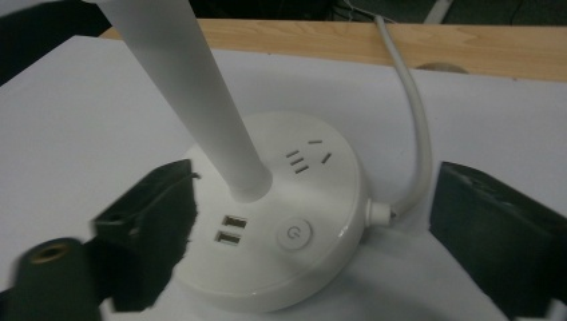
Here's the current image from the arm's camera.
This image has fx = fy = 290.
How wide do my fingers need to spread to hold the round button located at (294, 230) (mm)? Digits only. 15
